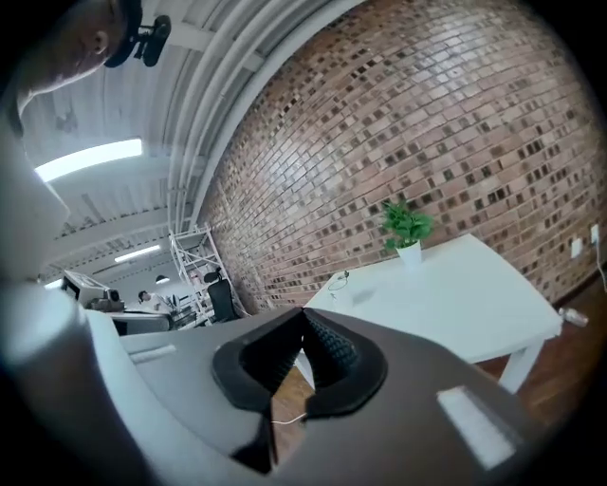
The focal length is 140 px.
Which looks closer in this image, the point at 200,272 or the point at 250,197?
the point at 250,197

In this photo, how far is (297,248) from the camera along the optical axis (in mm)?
1103

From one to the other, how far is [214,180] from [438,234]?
2294 mm

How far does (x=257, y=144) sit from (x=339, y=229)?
3.216 feet

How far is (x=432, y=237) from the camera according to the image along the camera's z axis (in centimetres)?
56.6

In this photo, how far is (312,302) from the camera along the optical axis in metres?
0.680

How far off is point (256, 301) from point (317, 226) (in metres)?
1.474

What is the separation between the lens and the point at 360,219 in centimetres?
76.5

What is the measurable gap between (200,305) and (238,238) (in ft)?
3.811

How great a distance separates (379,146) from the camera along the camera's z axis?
0.595 m

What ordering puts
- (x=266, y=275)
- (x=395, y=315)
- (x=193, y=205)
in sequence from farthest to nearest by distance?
1. (x=193, y=205)
2. (x=266, y=275)
3. (x=395, y=315)

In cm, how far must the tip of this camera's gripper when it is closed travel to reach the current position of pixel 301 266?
103.9

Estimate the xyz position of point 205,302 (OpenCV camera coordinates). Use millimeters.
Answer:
(-1643, 1038, 1988)

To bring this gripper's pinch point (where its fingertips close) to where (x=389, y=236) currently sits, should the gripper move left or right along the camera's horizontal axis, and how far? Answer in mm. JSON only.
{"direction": "right", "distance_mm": 454}

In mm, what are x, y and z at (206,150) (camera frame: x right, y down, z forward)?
(-1350, -1222, 1556)

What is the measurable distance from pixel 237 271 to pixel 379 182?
1.975m

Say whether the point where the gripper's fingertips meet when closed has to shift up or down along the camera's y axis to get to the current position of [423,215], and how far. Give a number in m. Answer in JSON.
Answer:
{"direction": "up", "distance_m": 0.147}

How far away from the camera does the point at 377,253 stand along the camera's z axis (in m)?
0.756

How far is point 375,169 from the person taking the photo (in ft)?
2.117

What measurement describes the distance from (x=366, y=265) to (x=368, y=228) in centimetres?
22.5

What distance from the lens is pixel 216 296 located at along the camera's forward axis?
1.601 m

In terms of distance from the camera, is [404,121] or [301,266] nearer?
[404,121]

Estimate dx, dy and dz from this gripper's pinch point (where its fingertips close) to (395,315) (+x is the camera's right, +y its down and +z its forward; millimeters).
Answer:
(265, 162, 232)

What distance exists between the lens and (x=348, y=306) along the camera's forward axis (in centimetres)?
49.0

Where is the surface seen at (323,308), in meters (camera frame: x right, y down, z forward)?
(0.081, 0.290, 0.572)

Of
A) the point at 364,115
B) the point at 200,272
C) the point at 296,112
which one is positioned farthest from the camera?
the point at 200,272
